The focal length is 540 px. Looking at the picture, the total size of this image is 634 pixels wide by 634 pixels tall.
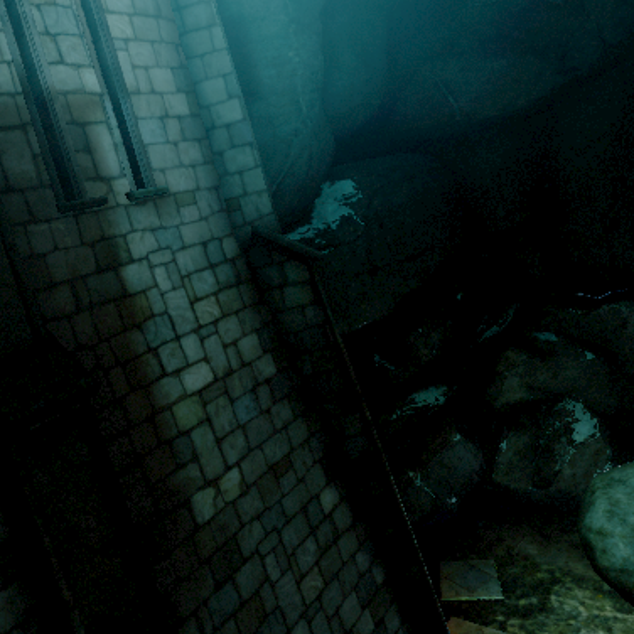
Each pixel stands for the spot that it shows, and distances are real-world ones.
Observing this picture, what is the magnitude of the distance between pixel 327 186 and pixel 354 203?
0.66 m

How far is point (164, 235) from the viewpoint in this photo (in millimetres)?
6286

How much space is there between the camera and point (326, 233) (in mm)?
10963

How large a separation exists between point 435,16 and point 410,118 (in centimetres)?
230

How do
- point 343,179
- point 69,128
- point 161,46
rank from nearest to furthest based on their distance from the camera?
point 69,128
point 161,46
point 343,179

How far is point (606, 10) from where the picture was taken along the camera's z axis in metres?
10.8

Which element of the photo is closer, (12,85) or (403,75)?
(12,85)

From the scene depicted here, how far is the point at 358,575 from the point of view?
7807 mm

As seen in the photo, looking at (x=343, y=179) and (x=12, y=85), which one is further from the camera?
(x=343, y=179)

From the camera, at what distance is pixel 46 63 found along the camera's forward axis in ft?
17.0

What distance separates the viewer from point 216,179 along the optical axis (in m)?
7.07

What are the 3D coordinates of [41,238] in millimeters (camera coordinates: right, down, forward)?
(-2790, -800, 5019)

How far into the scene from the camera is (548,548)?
1253 cm

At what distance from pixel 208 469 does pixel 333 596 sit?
8.39ft

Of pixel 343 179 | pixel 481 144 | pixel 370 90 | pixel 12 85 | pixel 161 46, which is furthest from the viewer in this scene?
pixel 481 144

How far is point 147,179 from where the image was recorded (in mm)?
6159

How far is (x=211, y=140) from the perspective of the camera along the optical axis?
7017 mm

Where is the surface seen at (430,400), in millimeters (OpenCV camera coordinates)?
(2648, 1959, 14179)

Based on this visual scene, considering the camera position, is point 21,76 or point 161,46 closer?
point 21,76

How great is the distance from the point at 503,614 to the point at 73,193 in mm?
10363

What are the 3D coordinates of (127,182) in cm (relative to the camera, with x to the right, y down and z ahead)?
(-223, -158, 591)

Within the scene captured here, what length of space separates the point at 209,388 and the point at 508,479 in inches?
370

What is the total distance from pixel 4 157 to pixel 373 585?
7.19m
